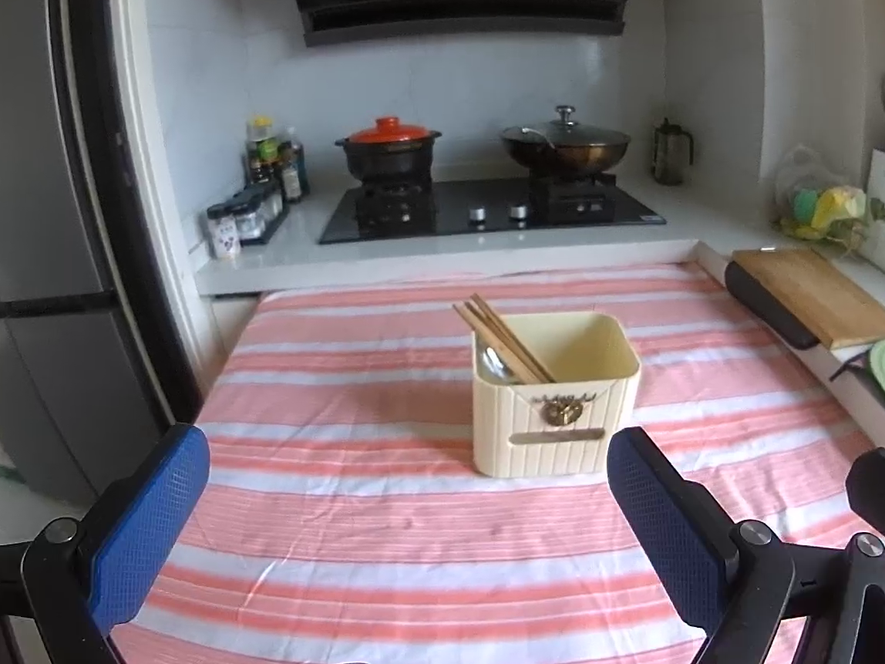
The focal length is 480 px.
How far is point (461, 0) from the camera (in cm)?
104.0
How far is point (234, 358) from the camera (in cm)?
69.9
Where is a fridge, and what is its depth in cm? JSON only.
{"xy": [25, 234], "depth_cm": 79.3}
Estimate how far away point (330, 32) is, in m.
1.11
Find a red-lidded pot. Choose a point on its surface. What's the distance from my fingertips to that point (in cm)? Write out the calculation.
Where the fingertips would meet: at (404, 418), depth: about 13.1 cm
Red-lidded pot: at (385, 153), depth: about 101.5 cm
Forward = object depth - fingertip depth = 101.5 - 13.1 = 88.4 cm
Right of the fingertips: about -4.3 cm
Down from the fingertips: about -34.3 cm
Total distance = sqrt(forward^2 + right^2 + down^2) = sqrt(88.4^2 + (-4.3)^2 + (-34.3)^2) = 94.9 cm
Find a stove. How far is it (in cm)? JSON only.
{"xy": [419, 206], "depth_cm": 106.5}
